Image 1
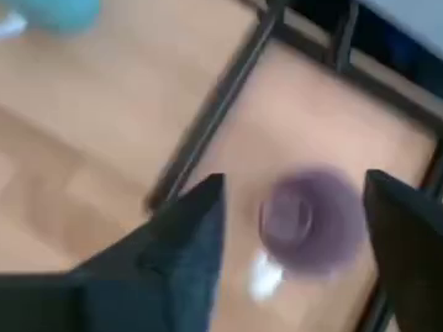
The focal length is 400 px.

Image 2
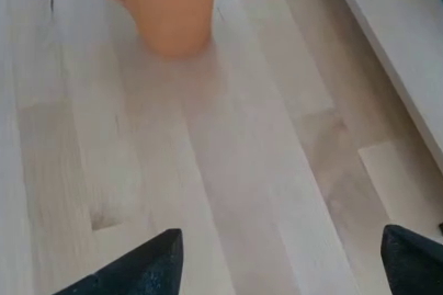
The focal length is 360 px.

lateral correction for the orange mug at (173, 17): left
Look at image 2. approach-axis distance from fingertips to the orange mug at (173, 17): 0.233 metres
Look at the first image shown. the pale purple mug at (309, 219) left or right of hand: right
